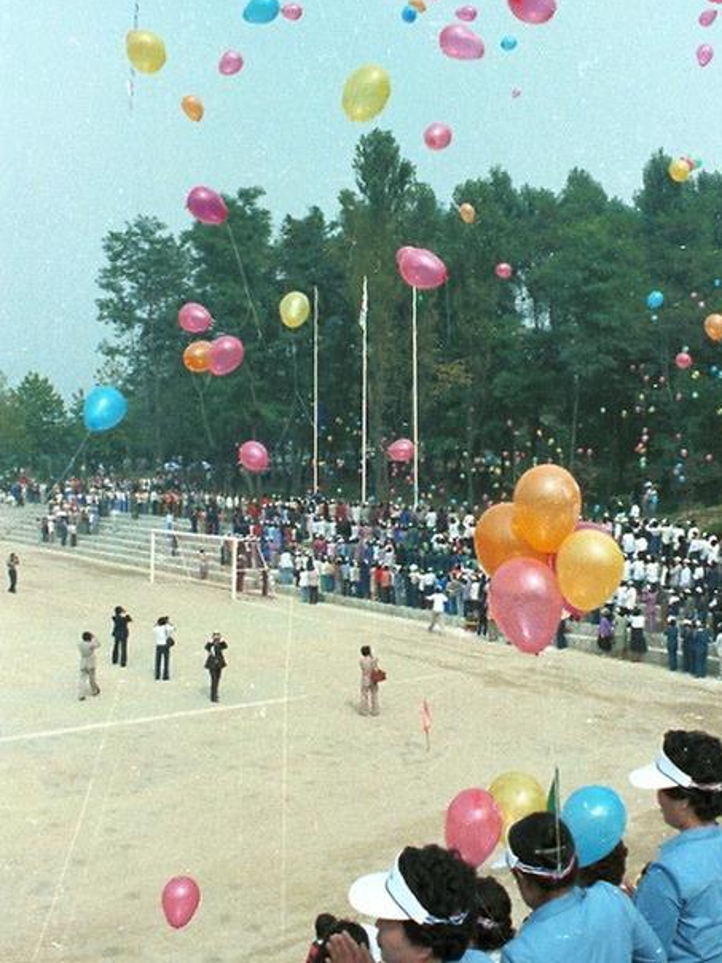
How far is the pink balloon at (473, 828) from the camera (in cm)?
543.8
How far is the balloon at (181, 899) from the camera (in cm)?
660.5
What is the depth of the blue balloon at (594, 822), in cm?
349.6
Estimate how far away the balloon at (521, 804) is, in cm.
557.4
